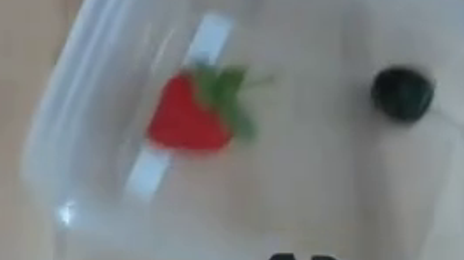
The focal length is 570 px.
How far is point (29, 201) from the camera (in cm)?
22.0
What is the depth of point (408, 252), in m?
0.24
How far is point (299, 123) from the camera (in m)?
0.24
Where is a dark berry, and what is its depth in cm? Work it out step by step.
Position in the image: (401, 92)
Endpoints: (375, 81), (429, 107)
Size in pixels = √((429 − 375)² + (107 − 81)²) = 60 px
True size ≈ 2.4 cm
Distance = focal length × true size ÷ size in pixels = 570 × 2.4 ÷ 60 = 22.8 cm
